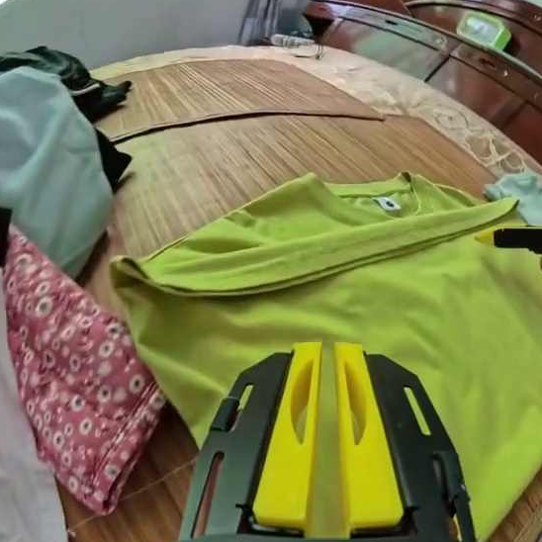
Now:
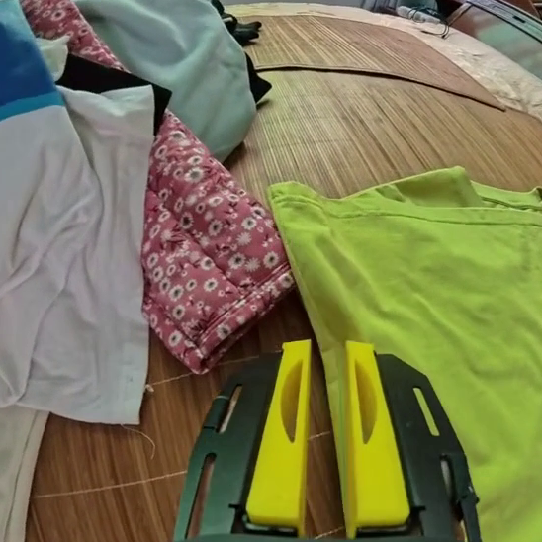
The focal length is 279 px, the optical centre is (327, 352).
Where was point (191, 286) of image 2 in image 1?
[69, 431]
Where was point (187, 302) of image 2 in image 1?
[70, 448]
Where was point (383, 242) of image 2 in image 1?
[259, 316]
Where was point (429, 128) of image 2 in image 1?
[301, 161]
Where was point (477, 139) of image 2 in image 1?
[354, 160]
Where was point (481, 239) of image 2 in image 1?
[371, 274]
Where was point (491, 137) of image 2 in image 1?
[370, 153]
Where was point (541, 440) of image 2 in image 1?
[484, 466]
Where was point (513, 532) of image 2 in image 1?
out of view
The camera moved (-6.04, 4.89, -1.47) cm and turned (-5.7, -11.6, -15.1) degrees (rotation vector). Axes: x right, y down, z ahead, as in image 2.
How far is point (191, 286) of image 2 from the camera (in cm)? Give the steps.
In image 1: (69, 431)
Lens distortion: too large to triangulate
Estimated depth ≈ 21.0 cm
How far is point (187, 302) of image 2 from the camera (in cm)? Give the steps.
In image 1: (70, 448)
Lens distortion: too large to triangulate
Estimated depth ≈ 20.9 cm
